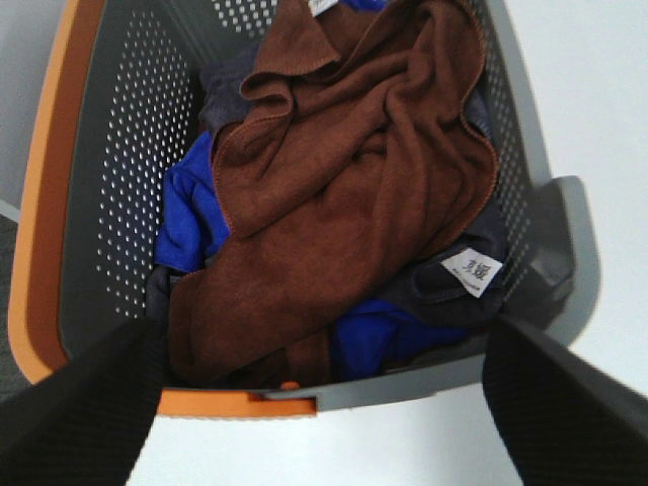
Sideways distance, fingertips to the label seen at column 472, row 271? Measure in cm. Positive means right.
9.9

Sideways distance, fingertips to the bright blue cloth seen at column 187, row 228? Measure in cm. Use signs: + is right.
-9.6

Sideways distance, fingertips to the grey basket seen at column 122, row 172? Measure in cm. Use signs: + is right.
-13.1

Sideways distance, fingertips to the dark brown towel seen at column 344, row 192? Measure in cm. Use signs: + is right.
1.7

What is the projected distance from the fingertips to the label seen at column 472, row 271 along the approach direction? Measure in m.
0.185

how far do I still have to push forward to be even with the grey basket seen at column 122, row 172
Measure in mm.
227

